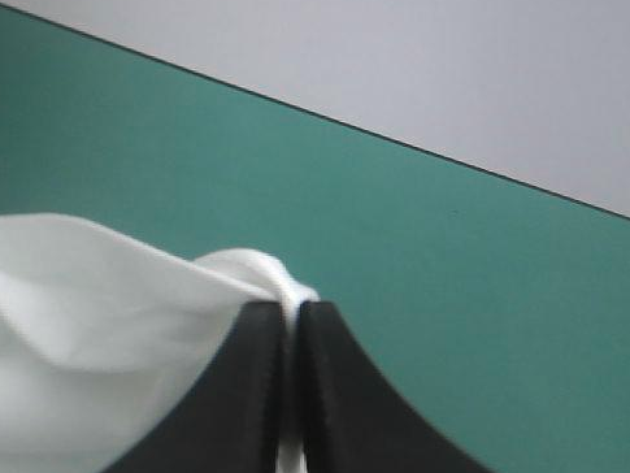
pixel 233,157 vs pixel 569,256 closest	pixel 233,157
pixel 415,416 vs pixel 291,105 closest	pixel 415,416
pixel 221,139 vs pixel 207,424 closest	pixel 207,424
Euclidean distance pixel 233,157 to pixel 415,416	22.2 cm
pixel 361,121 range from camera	33.0 cm
